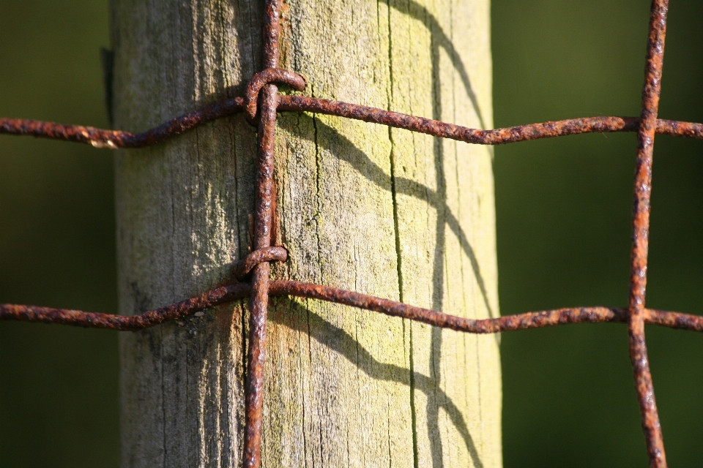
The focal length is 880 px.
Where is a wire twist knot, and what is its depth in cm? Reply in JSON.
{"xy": [266, 80], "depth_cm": 24.1}
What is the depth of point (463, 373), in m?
0.265
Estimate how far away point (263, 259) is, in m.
0.240
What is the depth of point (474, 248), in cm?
27.5
